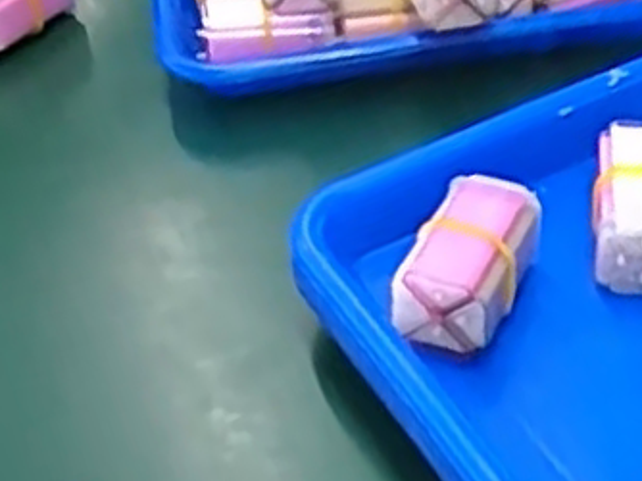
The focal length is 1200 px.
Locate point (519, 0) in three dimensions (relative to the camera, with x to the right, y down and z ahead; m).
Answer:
(0.093, -0.112, 0.547)

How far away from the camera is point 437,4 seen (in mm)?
509

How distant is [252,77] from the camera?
540 mm

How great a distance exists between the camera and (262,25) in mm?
540

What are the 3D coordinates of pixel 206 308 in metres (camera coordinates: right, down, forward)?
(-0.042, 0.025, 0.467)

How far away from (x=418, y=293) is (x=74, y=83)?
0.895 ft

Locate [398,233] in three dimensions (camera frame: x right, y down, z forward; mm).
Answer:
(29, -3, 450)

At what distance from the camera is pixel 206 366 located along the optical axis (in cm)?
44.8

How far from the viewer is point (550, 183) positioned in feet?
1.540

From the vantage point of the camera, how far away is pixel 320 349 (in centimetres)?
45.6

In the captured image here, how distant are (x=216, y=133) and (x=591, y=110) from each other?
175mm

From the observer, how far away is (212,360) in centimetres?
45.0

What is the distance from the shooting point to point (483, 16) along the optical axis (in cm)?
51.6

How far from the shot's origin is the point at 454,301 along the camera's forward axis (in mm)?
391
